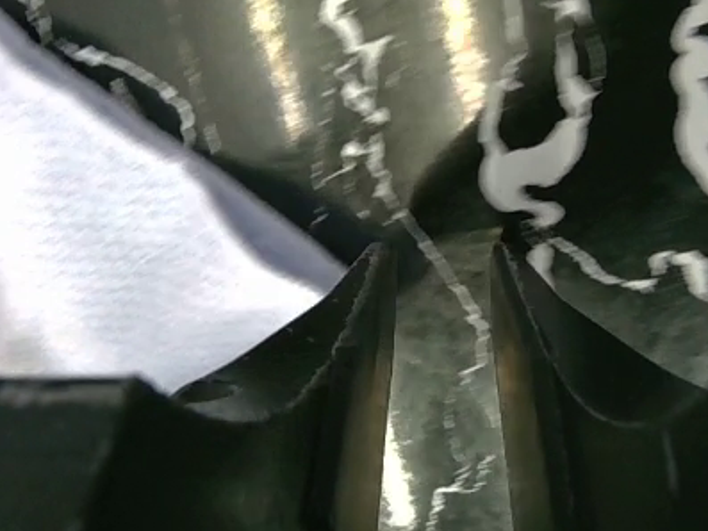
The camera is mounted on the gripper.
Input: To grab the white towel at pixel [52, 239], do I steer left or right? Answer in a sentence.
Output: The answer is left.
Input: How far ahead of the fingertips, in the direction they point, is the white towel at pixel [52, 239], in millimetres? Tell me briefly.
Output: 23 mm ahead.
